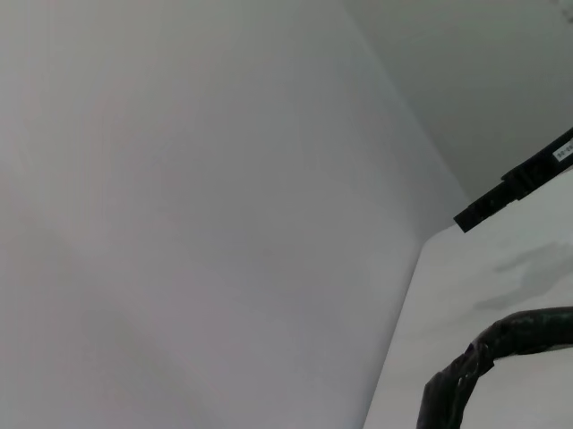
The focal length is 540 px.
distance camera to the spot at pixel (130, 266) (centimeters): 39.5
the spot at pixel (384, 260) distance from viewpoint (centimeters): 70.2
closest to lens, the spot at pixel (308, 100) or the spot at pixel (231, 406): spot at pixel (231, 406)
